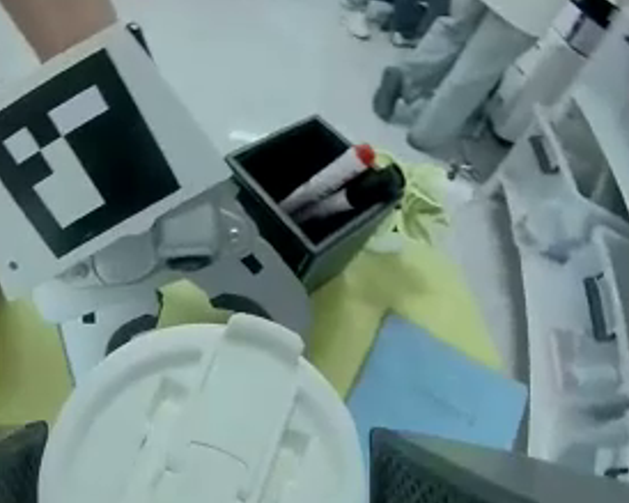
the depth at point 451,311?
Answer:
0.363 metres.
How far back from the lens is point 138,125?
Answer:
0.098 metres.
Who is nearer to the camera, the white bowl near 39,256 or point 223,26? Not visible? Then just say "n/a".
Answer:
n/a
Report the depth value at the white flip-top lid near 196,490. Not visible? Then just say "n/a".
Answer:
0.065 metres.
